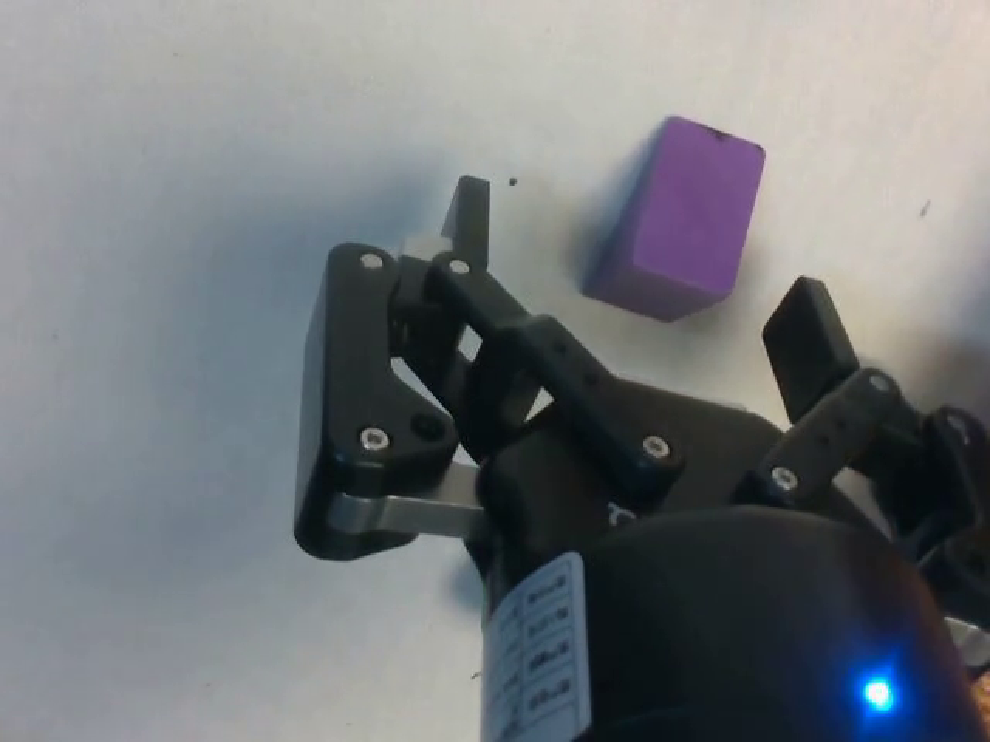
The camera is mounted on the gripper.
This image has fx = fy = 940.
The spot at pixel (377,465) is 5.4 in above the table.
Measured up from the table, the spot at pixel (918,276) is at 0.0 in.
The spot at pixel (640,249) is 1.2 in above the table.
